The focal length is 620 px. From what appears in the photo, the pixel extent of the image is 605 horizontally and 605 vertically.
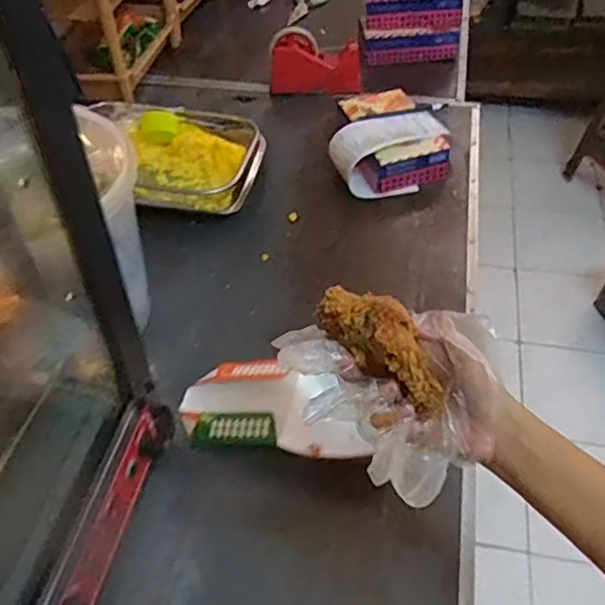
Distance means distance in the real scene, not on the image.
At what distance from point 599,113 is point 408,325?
6.456 ft

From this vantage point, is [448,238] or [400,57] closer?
[448,238]

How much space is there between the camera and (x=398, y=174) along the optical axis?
91.4cm

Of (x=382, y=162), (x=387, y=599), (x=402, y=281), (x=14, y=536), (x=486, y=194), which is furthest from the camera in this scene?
(x=486, y=194)

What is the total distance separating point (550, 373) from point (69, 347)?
138.6 centimetres

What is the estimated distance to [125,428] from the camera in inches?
21.15

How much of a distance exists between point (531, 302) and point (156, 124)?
120.7 cm

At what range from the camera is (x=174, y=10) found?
4.041 ft

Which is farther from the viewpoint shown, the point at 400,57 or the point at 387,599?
the point at 400,57

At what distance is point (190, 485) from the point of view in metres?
0.600

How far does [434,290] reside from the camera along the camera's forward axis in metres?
0.769

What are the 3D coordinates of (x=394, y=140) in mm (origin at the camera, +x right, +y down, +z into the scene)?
(136, -238, 907)

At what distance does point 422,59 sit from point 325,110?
258 millimetres

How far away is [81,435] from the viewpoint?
1.701 feet

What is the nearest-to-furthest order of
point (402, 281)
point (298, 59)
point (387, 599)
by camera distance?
point (387, 599) → point (402, 281) → point (298, 59)

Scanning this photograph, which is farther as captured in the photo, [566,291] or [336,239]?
[566,291]

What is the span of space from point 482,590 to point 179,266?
87.5cm

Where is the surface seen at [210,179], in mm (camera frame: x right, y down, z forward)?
(-141, -187, 942)

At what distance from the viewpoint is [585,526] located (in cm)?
39.4

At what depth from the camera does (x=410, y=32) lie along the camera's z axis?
3.882ft

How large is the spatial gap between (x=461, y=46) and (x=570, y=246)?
96.6 centimetres

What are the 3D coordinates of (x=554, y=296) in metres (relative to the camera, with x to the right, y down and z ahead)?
(0.712, -0.017, 1.744)

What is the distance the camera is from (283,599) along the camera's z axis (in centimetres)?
55.6
